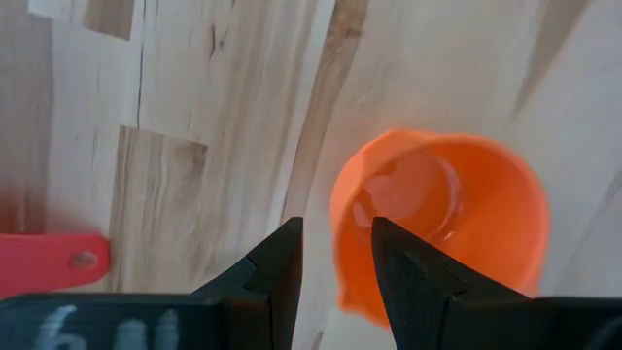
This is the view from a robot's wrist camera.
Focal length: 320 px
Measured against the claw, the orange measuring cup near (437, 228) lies right.
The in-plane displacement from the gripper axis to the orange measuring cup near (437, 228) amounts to 5.9 cm to the right and 3.1 cm down.
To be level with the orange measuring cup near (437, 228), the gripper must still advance 5.8 cm.
